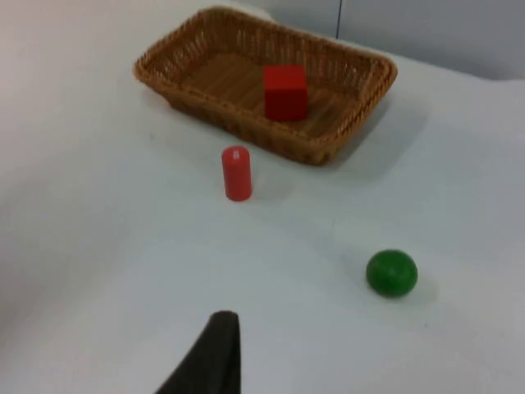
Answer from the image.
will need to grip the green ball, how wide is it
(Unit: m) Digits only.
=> 0.04
